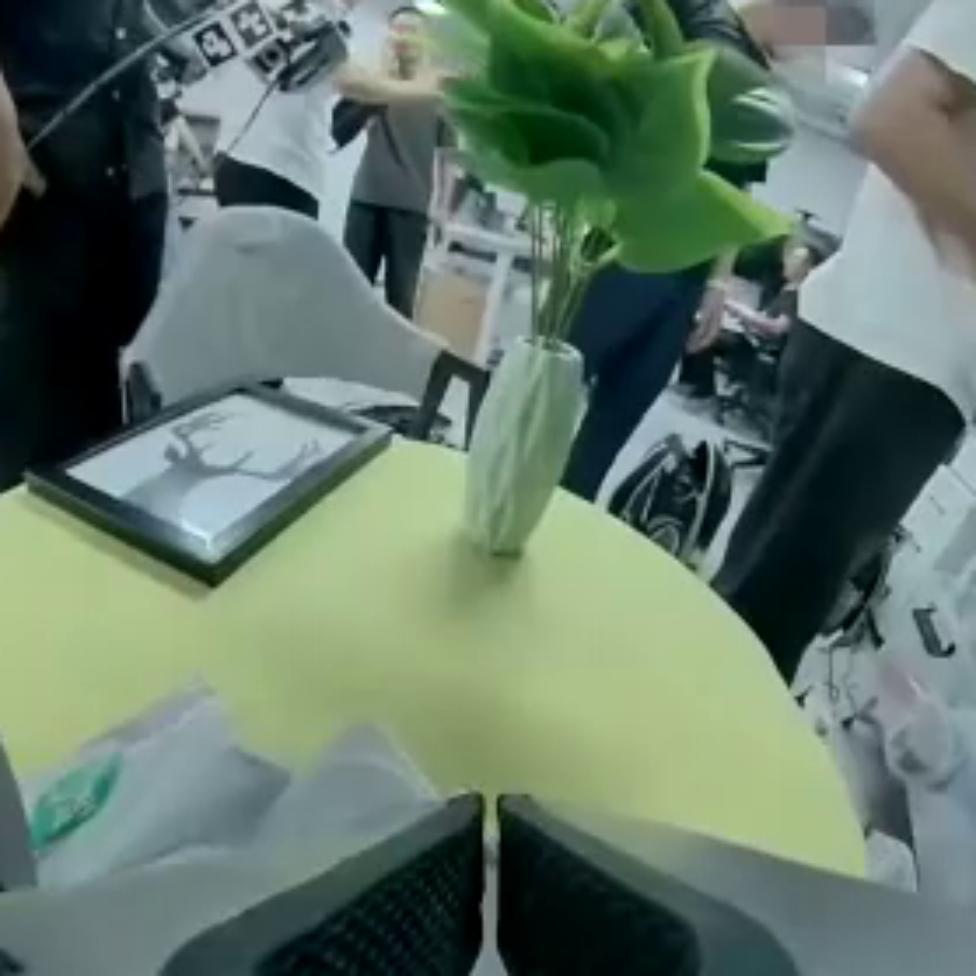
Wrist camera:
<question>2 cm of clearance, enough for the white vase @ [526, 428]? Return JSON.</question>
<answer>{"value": false}</answer>
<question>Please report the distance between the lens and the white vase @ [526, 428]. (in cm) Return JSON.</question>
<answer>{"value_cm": 27.0}</answer>
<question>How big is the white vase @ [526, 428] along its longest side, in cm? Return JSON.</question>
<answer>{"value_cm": 12.2}</answer>
